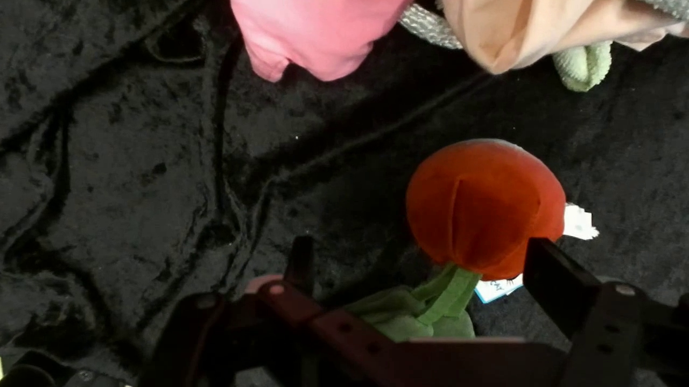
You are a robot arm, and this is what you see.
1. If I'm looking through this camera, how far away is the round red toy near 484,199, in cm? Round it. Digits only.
19
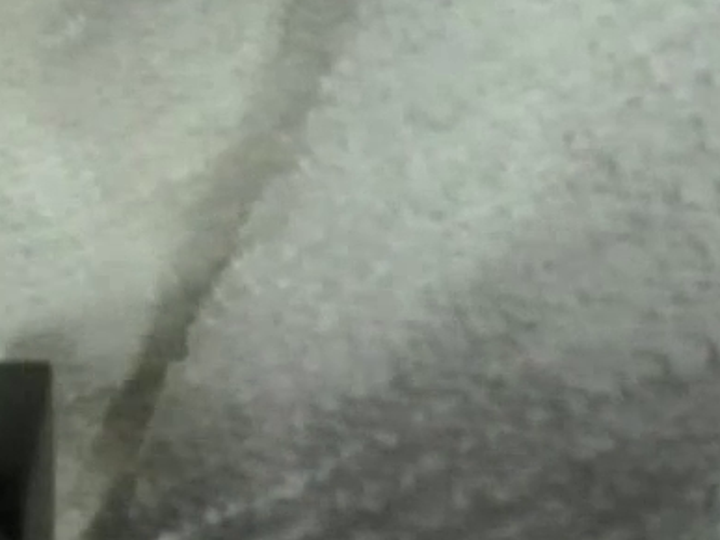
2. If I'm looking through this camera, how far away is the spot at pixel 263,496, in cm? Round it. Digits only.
16
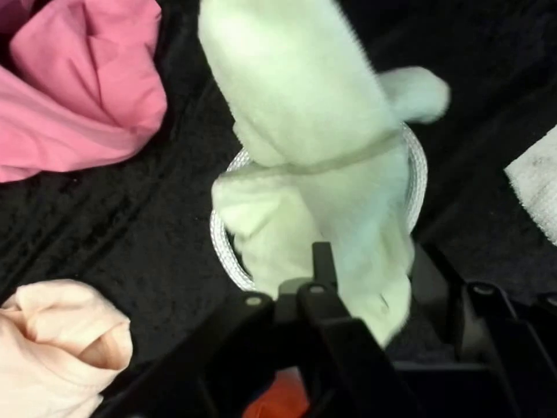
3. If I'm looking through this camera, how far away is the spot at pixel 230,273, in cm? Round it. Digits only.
37
